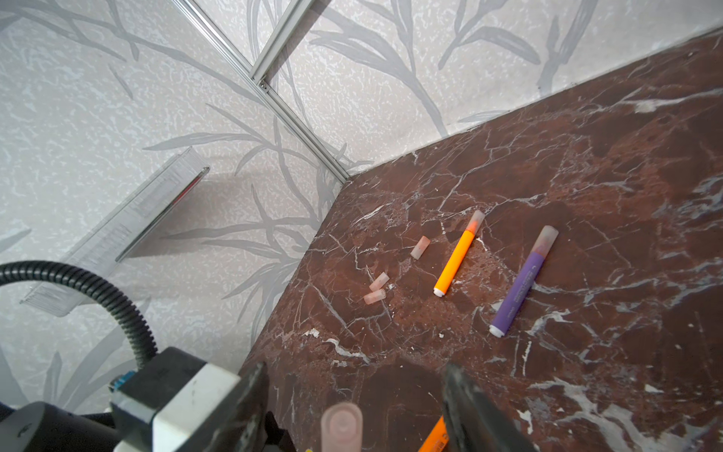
<question>Relative to the gripper, is the capped orange pen at (456, 258) on the right? Write 1 for yes and 0 for no.</question>
<answer>1</answer>
<question>How should the gripper move laterally to line up with the capped purple pen at (522, 281): to the right or to the left?</question>
<answer>right</answer>
